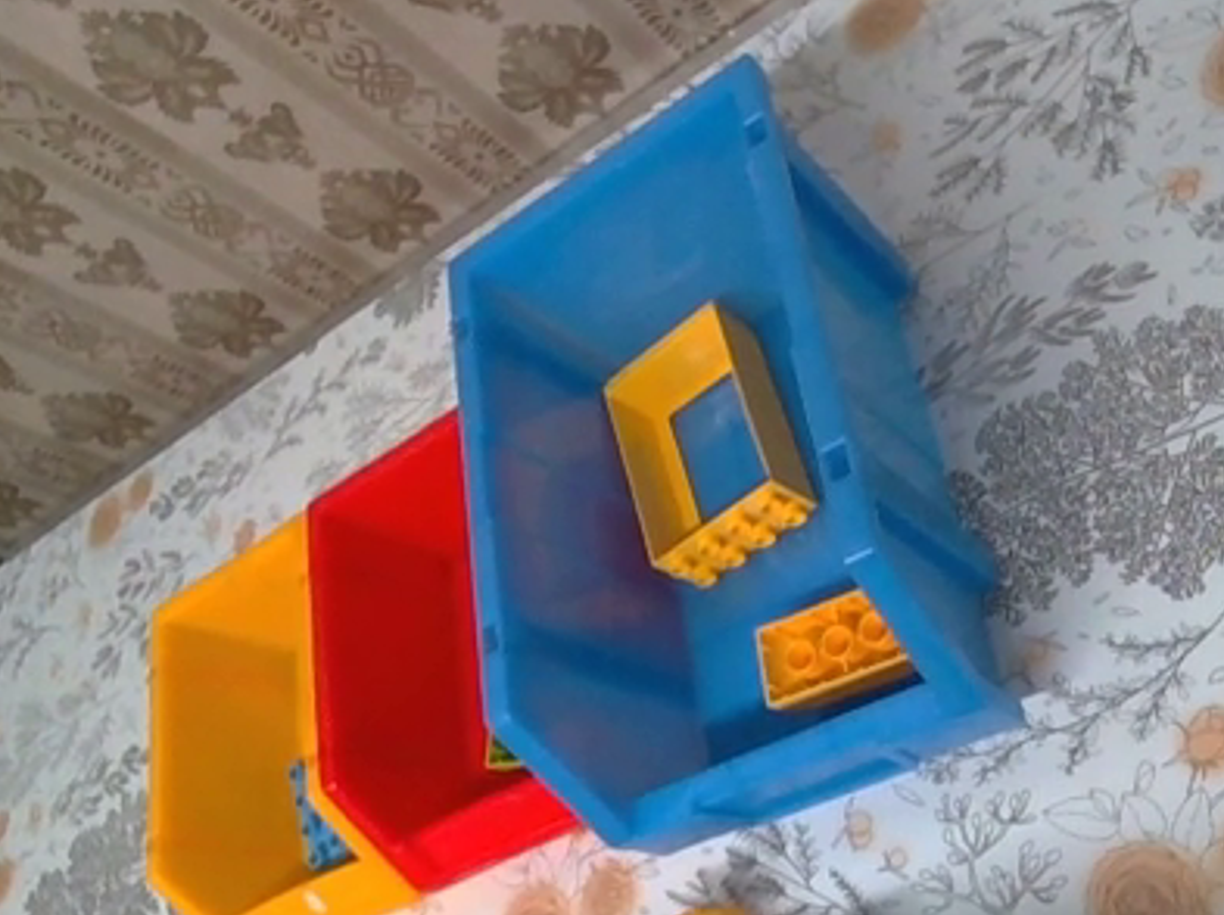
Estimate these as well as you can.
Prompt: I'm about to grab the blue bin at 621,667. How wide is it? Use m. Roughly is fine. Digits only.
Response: 0.17

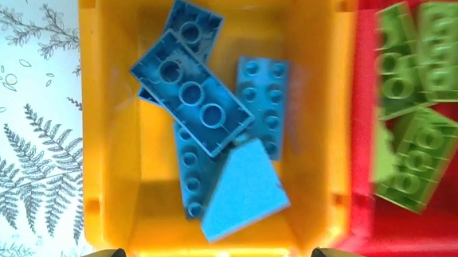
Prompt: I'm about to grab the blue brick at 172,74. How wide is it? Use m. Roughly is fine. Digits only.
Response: 0.03

